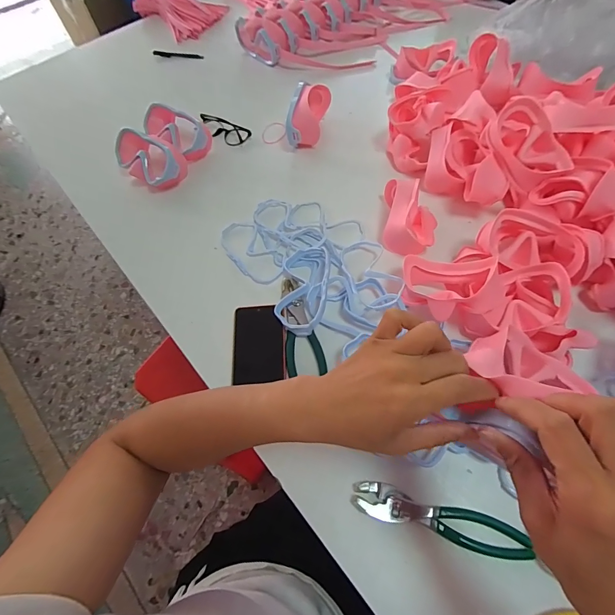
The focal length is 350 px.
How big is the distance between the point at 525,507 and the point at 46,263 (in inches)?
81.49

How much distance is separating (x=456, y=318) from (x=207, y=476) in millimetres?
1005

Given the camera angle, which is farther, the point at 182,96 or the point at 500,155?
the point at 182,96

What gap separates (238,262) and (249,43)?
0.666 metres

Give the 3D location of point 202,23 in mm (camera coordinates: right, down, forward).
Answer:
(-300, -815, 1013)

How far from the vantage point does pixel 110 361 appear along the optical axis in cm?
140.6

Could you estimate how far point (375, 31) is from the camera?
0.929m

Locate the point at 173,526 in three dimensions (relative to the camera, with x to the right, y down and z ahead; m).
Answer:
(-0.424, 0.696, 1.119)

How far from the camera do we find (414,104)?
0.724m

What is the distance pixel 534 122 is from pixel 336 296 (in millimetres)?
414

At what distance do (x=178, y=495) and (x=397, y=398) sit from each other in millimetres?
1188

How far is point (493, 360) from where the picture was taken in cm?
41.2

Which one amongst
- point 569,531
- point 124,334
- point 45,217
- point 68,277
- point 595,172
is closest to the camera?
point 569,531

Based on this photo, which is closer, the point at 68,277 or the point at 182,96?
the point at 182,96

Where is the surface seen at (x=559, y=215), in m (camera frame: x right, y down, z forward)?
(0.383, -0.140, 0.536)

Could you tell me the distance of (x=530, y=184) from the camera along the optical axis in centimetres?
55.0

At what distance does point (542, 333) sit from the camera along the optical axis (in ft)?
1.631

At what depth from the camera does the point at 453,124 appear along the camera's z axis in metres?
0.630

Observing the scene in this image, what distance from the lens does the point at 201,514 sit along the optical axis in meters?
1.121

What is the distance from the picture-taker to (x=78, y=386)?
138.6 centimetres

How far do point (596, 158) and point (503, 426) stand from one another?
545mm

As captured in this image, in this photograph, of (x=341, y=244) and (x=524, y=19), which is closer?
(x=341, y=244)

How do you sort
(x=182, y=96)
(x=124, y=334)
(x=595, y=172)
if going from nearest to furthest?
(x=595, y=172) < (x=182, y=96) < (x=124, y=334)
